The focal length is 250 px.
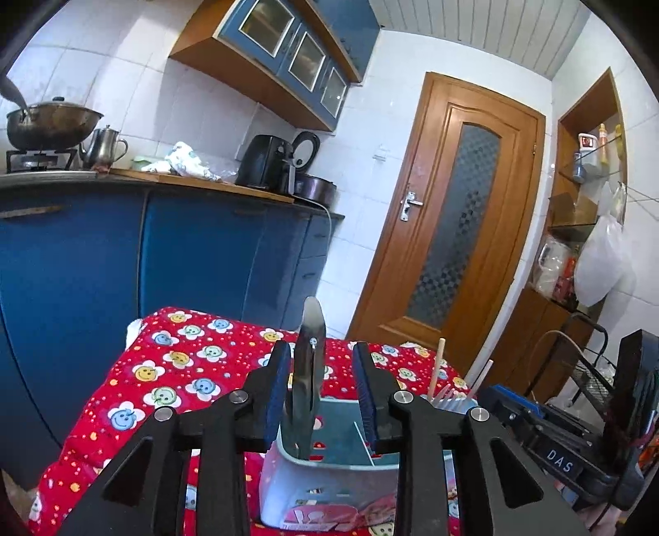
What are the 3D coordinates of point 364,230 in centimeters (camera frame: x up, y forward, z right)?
(31.8, 153.3, 25.1)

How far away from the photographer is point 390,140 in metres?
1.365

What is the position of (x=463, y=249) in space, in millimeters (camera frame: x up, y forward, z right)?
(194, 1324, 815)

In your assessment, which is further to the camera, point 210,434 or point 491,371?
point 491,371

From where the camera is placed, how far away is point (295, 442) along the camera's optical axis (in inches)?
5.26

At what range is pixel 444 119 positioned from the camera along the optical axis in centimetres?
119.5

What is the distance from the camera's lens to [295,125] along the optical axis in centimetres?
148.9

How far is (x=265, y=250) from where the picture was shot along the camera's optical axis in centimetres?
97.1

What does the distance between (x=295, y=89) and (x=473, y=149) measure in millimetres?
1064

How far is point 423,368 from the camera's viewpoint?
44.4cm

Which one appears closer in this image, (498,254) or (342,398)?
(342,398)

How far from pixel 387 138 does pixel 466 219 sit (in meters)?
0.689

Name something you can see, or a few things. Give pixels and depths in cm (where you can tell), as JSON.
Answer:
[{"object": "white plastic fork", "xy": [447, 398]}, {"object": "wooden chopstick", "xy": [437, 365], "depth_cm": 18.6}, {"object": "wire rack", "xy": [593, 379]}, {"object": "light blue utensil caddy", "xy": [330, 483], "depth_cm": 11.4}, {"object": "metal utensil", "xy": [305, 396]}]

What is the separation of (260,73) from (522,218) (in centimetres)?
156.9

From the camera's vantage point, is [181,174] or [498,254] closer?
[181,174]

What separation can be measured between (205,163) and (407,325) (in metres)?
1.463

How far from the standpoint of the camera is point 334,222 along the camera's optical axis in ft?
5.167

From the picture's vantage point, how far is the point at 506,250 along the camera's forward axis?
121.5 cm
